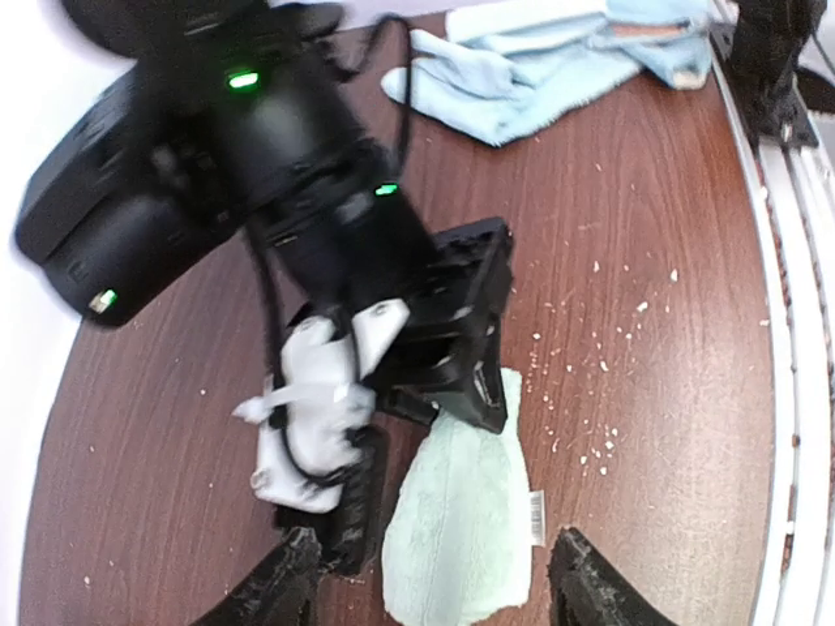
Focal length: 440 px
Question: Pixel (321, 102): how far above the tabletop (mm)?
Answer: 185 millimeters

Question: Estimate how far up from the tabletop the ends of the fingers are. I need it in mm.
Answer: 154 millimeters

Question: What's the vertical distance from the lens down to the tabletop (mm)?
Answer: 256 millimeters

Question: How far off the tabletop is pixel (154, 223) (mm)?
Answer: 191 millimeters

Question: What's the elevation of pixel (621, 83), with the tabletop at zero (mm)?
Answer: 0 millimeters

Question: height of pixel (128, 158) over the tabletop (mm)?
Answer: 211 millimeters

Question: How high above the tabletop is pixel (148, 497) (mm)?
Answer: 0 millimeters

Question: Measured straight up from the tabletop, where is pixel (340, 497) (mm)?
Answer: 134 millimeters

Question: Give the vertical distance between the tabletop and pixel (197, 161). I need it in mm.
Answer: 189 millimeters

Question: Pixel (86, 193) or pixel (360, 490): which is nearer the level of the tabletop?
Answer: Pixel (360, 490)

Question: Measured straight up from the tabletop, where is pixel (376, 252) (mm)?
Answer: 142 millimeters

